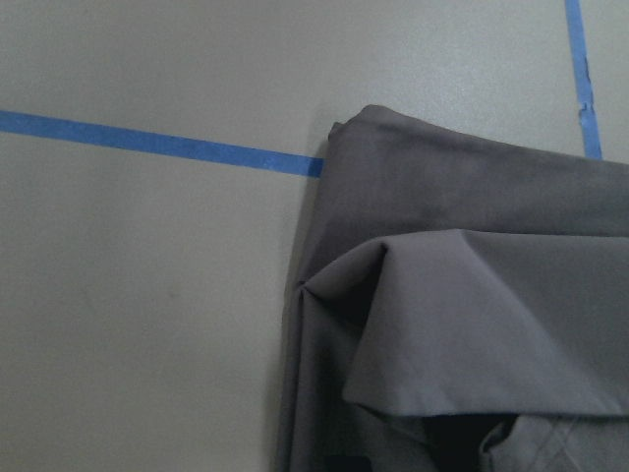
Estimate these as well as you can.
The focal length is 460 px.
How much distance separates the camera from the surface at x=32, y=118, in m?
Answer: 0.204
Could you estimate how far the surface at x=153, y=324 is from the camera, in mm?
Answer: 186
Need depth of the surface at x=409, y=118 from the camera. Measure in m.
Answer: 0.220
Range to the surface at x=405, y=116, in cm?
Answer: 22.0
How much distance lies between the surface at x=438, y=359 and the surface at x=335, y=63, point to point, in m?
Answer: 0.156
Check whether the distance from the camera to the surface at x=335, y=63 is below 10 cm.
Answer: no
